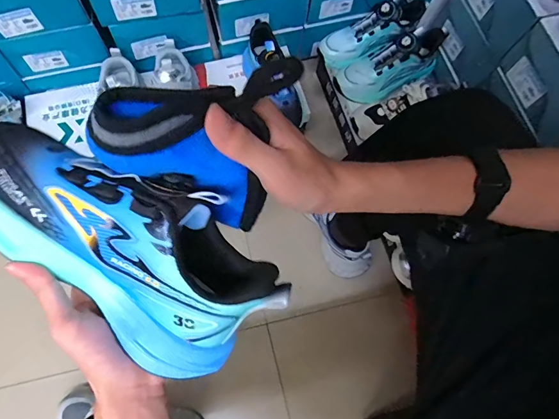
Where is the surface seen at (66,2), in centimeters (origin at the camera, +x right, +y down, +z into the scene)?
(-41.2, -40.1, 69.9)

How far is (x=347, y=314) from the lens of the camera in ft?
3.05

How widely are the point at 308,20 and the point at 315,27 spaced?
31 mm

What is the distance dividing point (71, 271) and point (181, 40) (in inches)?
30.20

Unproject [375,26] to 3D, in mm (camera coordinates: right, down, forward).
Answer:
(220, -428, 914)

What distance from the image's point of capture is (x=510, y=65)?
0.78 metres

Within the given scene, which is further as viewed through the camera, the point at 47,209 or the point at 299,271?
the point at 299,271

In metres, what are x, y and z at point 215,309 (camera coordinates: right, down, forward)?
(-0.044, 0.068, 0.249)

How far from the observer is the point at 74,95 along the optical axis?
2.939 ft

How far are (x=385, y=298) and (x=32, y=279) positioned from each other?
0.81 m

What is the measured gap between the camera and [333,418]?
2.783 ft

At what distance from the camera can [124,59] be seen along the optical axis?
809mm

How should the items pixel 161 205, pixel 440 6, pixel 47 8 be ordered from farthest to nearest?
pixel 440 6
pixel 47 8
pixel 161 205

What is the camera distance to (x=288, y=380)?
87.0 cm

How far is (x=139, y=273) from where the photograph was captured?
24.8cm

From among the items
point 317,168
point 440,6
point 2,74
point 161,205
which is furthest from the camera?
point 440,6

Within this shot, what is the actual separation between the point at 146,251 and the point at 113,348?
0.09 meters

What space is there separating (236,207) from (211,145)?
8.5 cm

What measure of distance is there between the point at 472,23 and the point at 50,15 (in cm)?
86.5

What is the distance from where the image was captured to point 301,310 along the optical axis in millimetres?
929

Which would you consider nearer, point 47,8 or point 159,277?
point 159,277

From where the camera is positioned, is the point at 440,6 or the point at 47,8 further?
the point at 440,6

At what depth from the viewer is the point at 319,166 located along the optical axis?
0.27 metres
